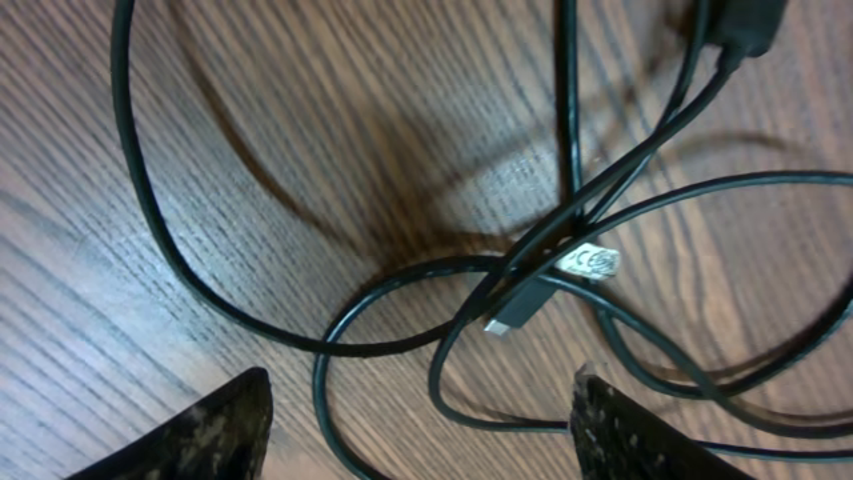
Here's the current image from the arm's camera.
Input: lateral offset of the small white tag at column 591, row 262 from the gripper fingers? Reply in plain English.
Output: The lateral shift required before the jaws line up with the small white tag at column 591, row 262 is 5.2 cm right.
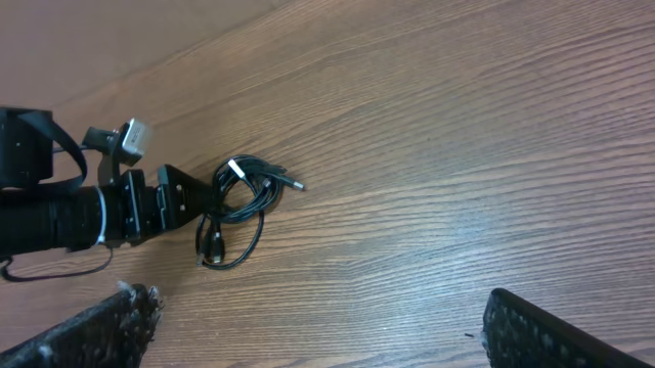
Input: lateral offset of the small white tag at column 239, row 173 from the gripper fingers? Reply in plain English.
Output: The lateral shift required before the jaws line up with the small white tag at column 239, row 173 is 11.3 cm left.
